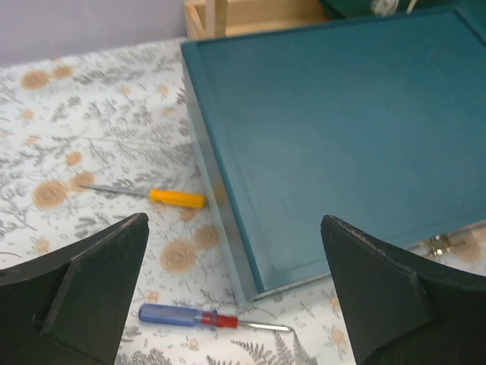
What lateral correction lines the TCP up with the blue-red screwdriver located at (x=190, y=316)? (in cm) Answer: In the left-right direction, the blue-red screwdriver located at (x=190, y=316) is displaced from the claw by 5 centimetres to the left.
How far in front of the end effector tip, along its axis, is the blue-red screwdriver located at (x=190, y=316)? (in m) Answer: The forward distance from the fingertips along the gripper's pointing direction to the blue-red screwdriver located at (x=190, y=316) is 0.01 metres.
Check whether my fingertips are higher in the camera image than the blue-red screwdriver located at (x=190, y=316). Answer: Yes.
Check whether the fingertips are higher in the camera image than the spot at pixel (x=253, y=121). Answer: No.
